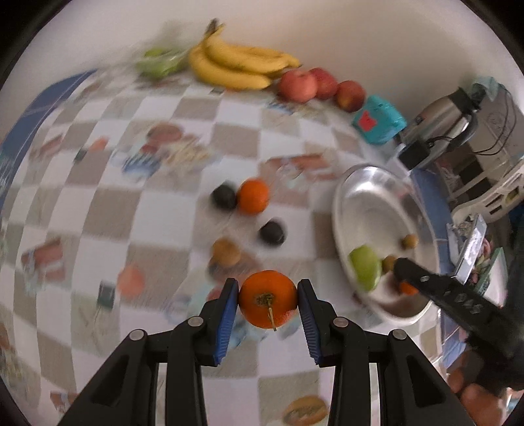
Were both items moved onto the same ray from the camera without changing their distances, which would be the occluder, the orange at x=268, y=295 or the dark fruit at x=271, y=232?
the orange
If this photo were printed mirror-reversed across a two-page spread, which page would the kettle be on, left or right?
left
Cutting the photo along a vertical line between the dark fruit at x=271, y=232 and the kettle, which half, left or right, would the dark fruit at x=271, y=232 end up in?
left
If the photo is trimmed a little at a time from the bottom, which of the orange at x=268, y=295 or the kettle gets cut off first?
the orange
